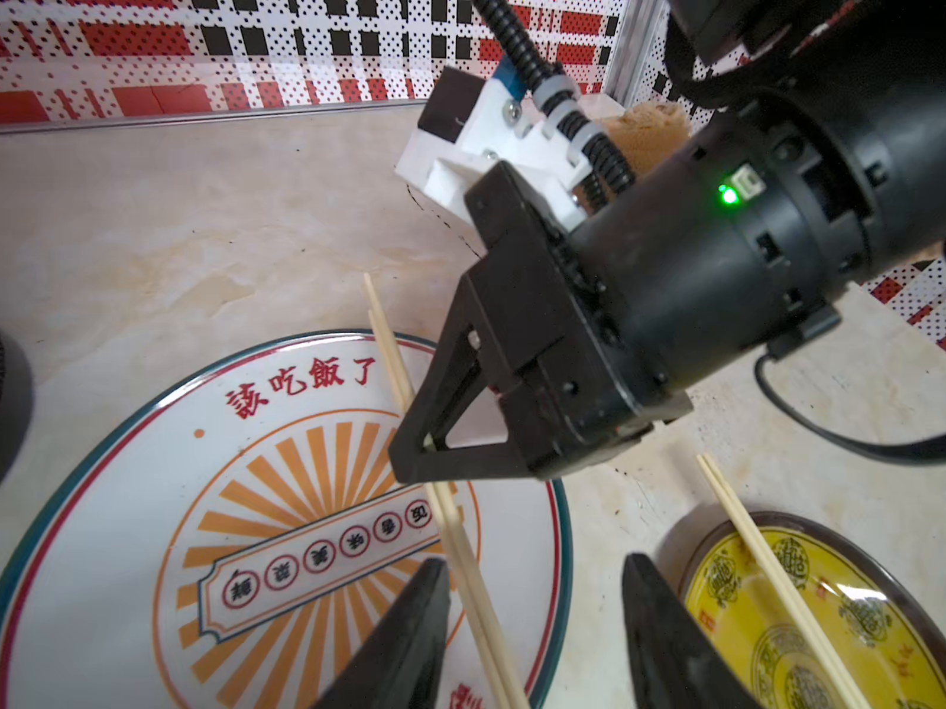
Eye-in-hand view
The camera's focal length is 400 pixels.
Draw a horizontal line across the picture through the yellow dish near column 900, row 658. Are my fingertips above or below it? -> above
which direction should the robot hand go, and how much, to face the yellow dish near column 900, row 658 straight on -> right 0.179 metres, down 0.126 metres
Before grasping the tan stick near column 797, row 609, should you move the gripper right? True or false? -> true
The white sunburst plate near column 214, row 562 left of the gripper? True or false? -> true
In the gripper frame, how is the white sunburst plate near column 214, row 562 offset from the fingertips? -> left 0.130 metres, down 0.057 metres, forward 0.046 metres
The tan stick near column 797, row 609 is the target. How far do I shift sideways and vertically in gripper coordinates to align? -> right 0.119 metres, down 0.091 metres
